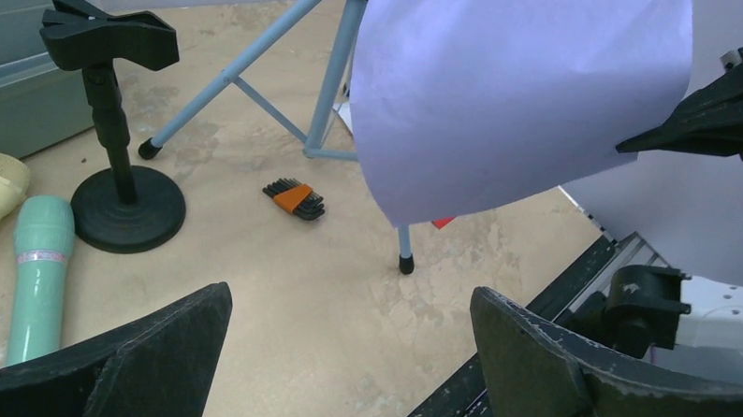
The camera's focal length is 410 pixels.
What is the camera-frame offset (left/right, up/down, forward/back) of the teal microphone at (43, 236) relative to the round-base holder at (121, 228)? 1.6 inches to the left, 0.3 inches down, 2.0 inches back
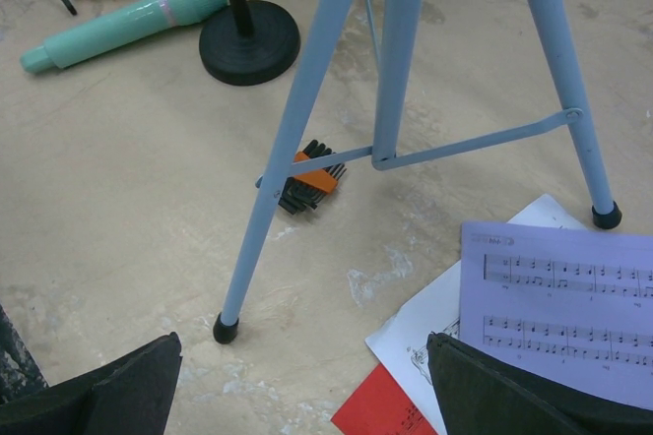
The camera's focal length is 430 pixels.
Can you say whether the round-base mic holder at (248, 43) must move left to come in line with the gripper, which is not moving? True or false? false
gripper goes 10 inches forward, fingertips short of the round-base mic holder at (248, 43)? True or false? true
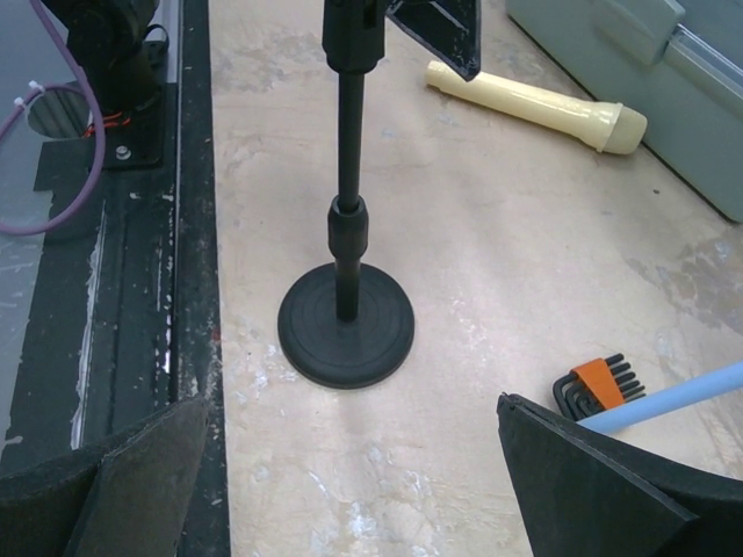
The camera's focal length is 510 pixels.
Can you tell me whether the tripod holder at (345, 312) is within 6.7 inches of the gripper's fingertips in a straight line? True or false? false
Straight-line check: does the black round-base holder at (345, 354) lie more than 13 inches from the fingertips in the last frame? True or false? false
